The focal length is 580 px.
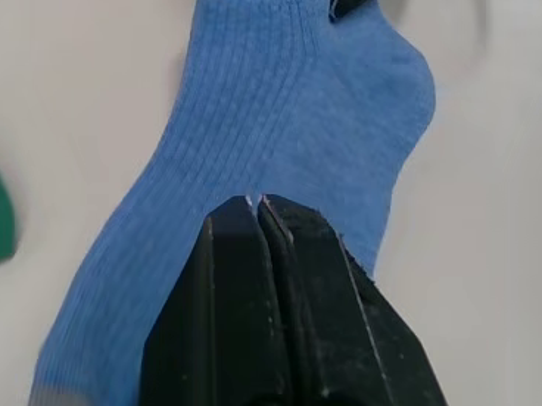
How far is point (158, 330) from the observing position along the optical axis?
0.067m

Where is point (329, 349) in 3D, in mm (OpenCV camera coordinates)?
(6, 15, 63)

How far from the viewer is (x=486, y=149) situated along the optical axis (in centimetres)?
22.8

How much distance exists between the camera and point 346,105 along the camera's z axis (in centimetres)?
19.4

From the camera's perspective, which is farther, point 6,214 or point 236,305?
point 6,214

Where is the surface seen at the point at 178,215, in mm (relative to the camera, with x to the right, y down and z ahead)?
(-25, 3, 160)

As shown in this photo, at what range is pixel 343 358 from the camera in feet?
0.205

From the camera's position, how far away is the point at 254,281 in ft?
0.225

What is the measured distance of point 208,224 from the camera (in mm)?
82

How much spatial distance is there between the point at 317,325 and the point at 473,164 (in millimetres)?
173

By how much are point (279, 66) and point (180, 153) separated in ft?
0.146

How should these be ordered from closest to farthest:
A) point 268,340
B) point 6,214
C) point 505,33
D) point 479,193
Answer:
point 268,340 → point 6,214 → point 479,193 → point 505,33

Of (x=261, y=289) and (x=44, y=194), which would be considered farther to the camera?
(x=44, y=194)

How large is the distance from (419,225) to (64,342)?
116 mm

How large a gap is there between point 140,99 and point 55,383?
0.124 metres

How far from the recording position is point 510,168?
8.76 inches

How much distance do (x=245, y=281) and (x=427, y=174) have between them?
15.8cm

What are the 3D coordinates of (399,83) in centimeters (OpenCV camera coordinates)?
(4.4, -4.1, 20.4)

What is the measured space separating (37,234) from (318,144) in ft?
0.303

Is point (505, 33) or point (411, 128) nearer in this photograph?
point (411, 128)

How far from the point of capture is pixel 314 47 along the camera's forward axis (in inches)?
7.67

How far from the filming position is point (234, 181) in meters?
0.169

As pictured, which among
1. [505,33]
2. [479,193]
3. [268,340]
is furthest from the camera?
[505,33]
